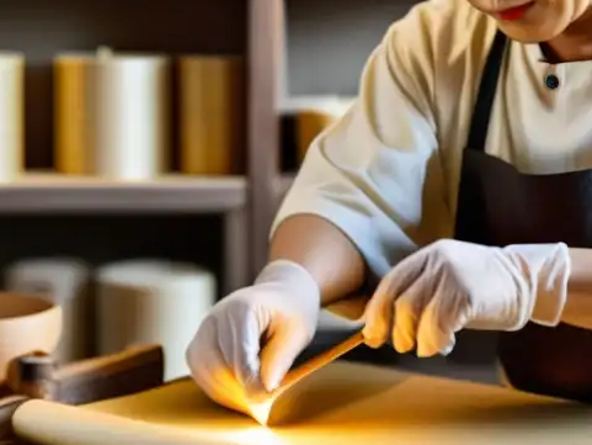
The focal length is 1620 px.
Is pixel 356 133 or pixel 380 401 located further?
pixel 356 133

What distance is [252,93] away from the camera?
3.63 meters

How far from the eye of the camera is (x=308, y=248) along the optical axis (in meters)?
2.22

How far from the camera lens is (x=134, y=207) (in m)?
3.65

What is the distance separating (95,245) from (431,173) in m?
1.81

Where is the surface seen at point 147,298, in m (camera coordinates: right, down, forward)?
(-0.33, 0.17, 3.59)

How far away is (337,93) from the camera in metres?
3.95

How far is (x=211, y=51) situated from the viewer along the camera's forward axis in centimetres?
397

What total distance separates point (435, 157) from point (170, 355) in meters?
1.36

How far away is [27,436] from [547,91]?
856 millimetres

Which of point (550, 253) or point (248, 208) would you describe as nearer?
point (550, 253)

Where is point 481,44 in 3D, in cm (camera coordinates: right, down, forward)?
(27, -25, 231)

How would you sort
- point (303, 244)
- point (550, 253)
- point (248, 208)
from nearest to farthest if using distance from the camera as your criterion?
point (550, 253) → point (303, 244) → point (248, 208)

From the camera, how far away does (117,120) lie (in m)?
3.69

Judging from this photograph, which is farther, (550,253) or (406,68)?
(406,68)

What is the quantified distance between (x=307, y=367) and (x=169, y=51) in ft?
7.08

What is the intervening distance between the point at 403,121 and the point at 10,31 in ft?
6.17

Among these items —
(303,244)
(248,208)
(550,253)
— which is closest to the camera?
(550,253)

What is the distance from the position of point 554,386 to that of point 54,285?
1.77 m

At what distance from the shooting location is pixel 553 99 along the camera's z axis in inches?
86.1

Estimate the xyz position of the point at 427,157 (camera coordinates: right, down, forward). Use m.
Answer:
(0.19, -0.09, 2.34)

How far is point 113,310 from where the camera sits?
3655 mm

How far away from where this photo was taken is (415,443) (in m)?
1.74
